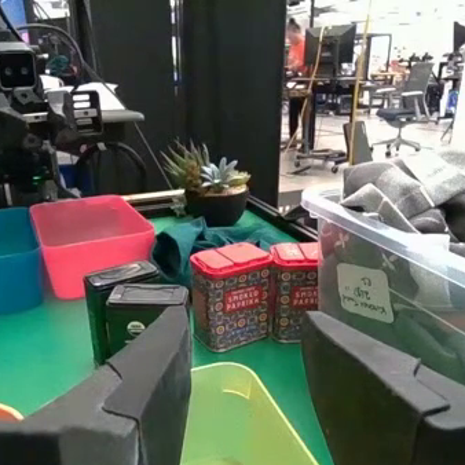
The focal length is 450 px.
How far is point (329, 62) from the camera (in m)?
3.504
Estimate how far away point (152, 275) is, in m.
0.367
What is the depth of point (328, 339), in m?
0.086
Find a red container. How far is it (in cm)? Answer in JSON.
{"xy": [233, 267], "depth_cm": 37.6}
